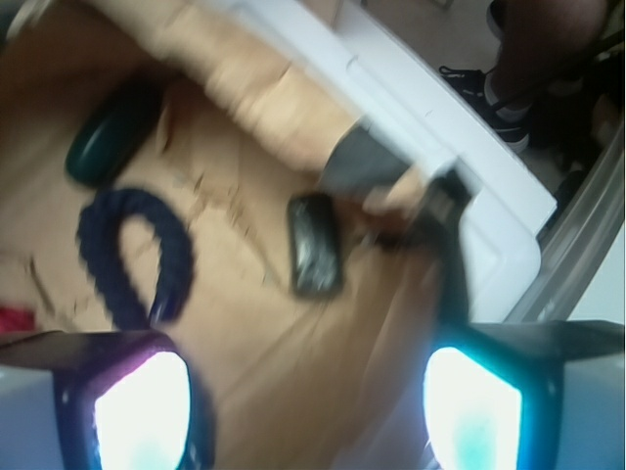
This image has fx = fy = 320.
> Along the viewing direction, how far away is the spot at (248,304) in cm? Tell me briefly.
17.7 cm from the camera.
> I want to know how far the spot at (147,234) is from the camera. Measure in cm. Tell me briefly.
17.4 cm or so.
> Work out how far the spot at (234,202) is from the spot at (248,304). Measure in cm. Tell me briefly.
The distance is about 5.7 cm.
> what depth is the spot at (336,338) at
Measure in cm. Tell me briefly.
The depth is 17.8 cm.
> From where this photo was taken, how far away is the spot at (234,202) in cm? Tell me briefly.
Estimated at 18.2 cm.
